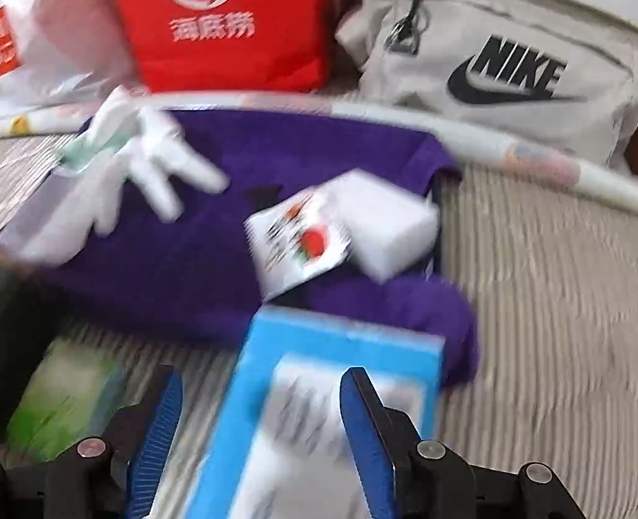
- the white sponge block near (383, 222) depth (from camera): 22.6 centimetres
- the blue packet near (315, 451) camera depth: 13.3 centimetres
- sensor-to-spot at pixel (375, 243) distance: 21.9 centimetres
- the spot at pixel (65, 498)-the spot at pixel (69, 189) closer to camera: the spot at pixel (65, 498)
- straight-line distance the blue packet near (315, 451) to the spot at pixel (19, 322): 19.5 centimetres
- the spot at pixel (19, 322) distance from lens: 18.1 centimetres
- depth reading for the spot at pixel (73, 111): 35.9 centimetres
